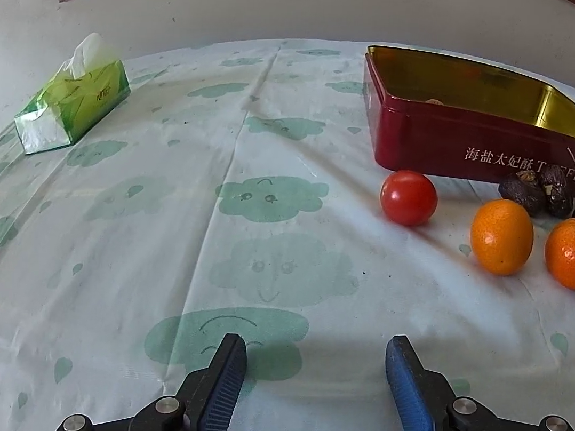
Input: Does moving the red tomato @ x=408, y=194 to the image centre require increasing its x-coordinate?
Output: no
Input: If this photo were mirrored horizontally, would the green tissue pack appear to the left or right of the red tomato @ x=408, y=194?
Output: right
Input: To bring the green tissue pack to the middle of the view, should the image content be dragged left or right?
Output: right
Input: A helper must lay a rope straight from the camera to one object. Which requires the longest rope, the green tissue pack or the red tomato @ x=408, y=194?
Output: the green tissue pack
